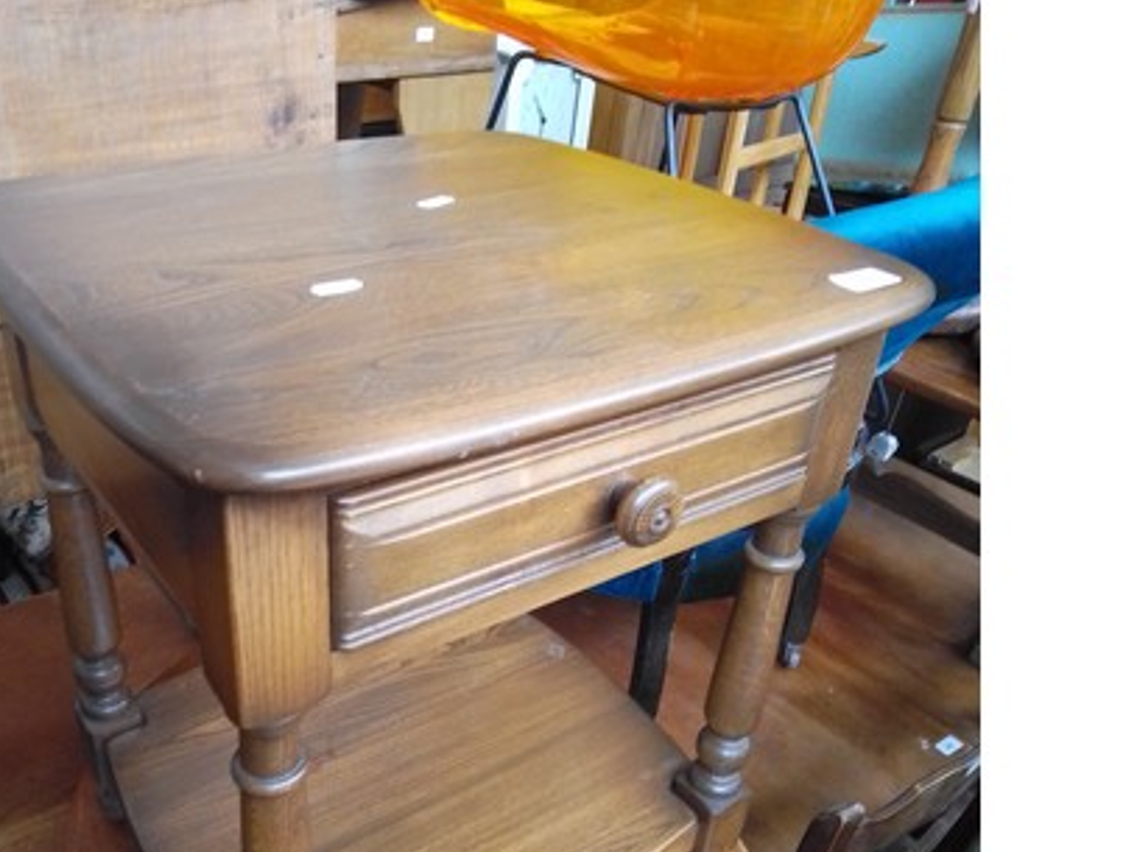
Estimate, in the real 3D scene, the distance from the lower shelf of table seen at x=423, y=819 to the side table top seen at x=400, y=300.
A) 226 mm
B) 831 mm
C) 1593 mm
D) 433 mm
D) 433 mm
